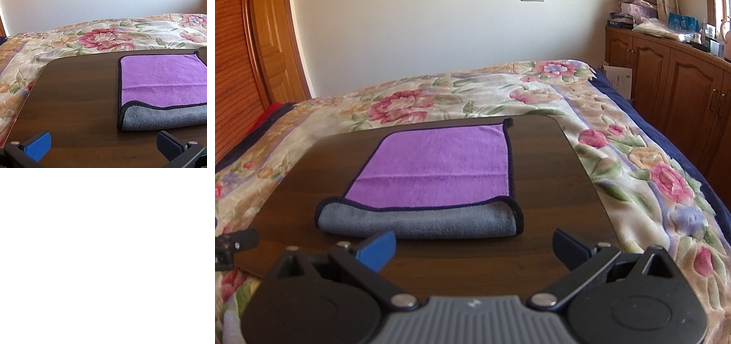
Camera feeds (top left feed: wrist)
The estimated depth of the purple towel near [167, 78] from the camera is 41.3 centimetres.
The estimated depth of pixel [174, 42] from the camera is 64.4 centimetres.
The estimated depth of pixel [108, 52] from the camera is 65.1 centimetres.
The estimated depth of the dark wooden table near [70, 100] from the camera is 39.1 centimetres.
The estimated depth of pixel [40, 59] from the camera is 65.3 centimetres.
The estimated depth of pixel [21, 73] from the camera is 57.4 centimetres.
